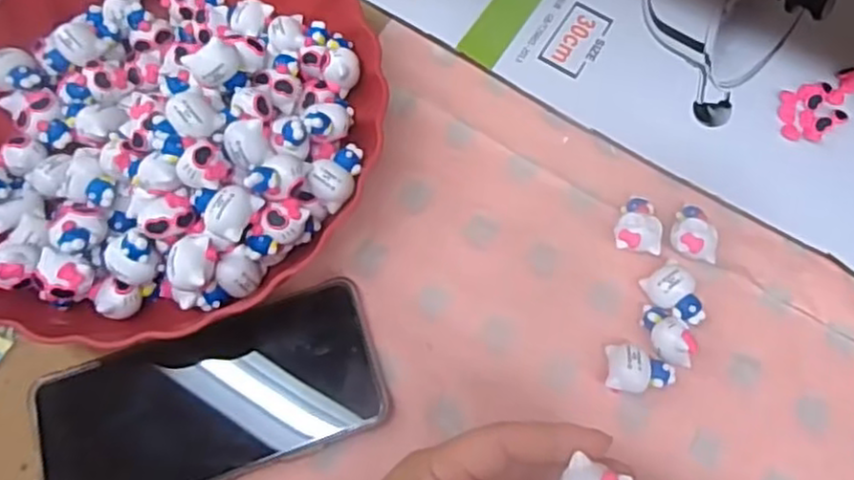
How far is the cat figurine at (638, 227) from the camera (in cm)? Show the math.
Edges: (638, 197), (638, 253)
True size ≈ 3.2 cm
Size in pixels = 253 - 197 = 56 px
Focal length ≈ 690 px
Depth = focal length · true size / size in pixels = 690 · 3.2 / 56 = 39.4 cm
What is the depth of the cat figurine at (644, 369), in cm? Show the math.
Edges: (606, 370), (674, 370)
True size ≈ 3.5 cm
Size in pixels = 674 - 606 = 68 px
Depth = focal length · true size / size in pixels = 690 · 3.5 / 68 = 35.5 cm
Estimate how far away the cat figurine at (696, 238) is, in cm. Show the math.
Edges: (693, 205), (693, 260)
True size ≈ 3.1 cm
Size in pixels = 260 - 205 = 55 px
Depth = focal length · true size / size in pixels = 690 · 3.1 / 55 = 38.9 cm
